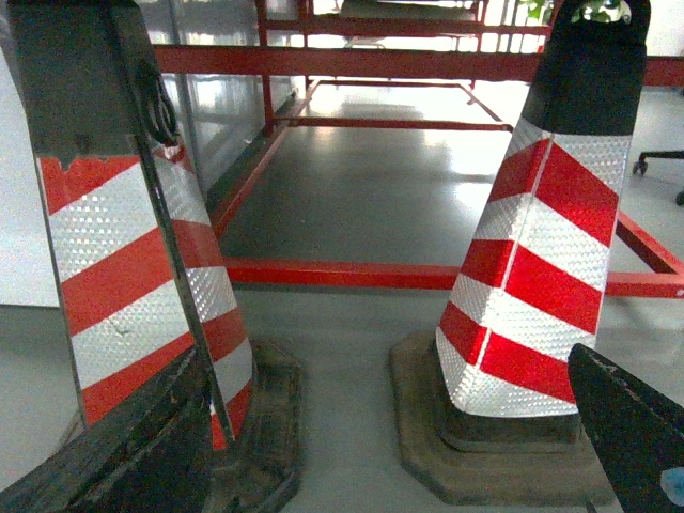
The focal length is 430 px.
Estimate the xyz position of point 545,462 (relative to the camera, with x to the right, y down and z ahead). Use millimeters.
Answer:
(293, 297, 651)

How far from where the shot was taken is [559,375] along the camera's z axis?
61.5 cm

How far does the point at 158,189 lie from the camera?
424 mm

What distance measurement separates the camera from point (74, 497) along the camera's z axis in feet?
0.207

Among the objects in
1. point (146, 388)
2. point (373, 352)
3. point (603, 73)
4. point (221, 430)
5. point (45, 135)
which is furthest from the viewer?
point (373, 352)

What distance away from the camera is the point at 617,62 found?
45.0 cm

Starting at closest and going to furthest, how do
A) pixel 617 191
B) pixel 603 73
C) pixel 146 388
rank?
1. pixel 146 388
2. pixel 603 73
3. pixel 617 191

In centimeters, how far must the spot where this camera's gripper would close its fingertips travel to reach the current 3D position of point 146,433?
5.2

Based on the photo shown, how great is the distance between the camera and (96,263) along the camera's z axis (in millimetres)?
439

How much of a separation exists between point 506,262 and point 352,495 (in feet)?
1.331

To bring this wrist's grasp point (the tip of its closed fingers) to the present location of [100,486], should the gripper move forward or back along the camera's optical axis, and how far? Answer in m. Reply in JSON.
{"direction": "back", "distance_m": 0.035}

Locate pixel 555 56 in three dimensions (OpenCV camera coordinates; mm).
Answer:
(223, -232, 472)

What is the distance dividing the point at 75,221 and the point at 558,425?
700 millimetres

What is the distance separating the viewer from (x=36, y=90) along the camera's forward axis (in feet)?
1.226

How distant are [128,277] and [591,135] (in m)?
0.522

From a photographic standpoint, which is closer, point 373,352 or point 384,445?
point 384,445

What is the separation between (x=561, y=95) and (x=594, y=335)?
323 millimetres

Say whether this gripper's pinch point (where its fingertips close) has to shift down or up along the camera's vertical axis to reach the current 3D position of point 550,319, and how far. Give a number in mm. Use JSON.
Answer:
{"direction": "down", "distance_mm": 48}

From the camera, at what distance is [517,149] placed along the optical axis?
539 mm

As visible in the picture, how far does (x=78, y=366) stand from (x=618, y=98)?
66.1cm

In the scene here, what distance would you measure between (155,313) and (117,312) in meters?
0.039

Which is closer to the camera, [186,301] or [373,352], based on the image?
[186,301]

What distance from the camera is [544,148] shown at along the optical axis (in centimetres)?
48.7

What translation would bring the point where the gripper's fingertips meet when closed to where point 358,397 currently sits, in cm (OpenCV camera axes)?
(0.3, 21.7, 69.1)

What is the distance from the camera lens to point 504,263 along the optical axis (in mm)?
547

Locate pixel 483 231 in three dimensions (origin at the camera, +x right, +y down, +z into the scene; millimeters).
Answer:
(186, -50, 611)
